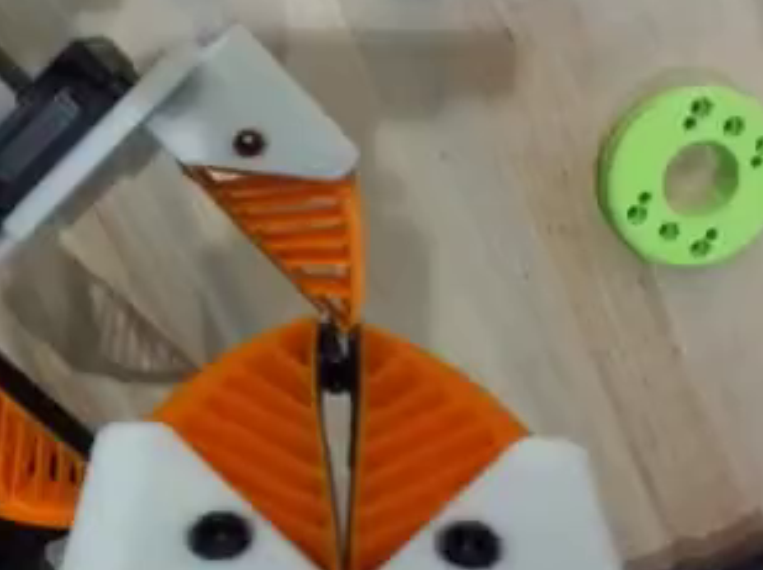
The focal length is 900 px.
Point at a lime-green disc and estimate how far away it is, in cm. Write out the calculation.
Pixel: (697, 114)
Edge pixels: (691, 87), (691, 265)
Apparent size = 265 − 87 = 178 px
Real size ≈ 8.6 cm
Distance from the camera = focal length × real size ÷ apparent size = 900 × 8.6 ÷ 178 = 43.5 cm
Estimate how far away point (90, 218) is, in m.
0.442
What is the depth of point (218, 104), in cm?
25.5
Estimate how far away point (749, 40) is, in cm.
43.8
